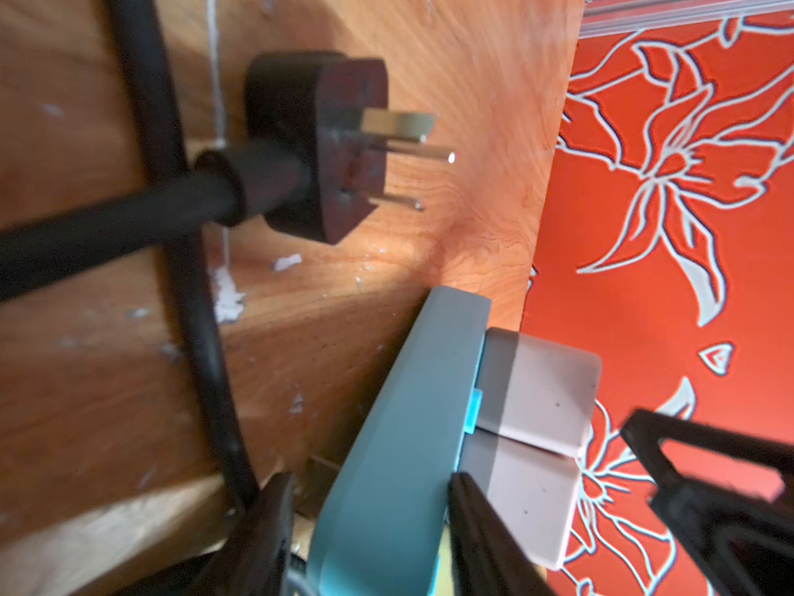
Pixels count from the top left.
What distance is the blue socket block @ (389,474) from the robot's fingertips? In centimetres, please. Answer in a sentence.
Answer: The blue socket block @ (389,474) sits 0.9 centimeters from the gripper's fingertips.
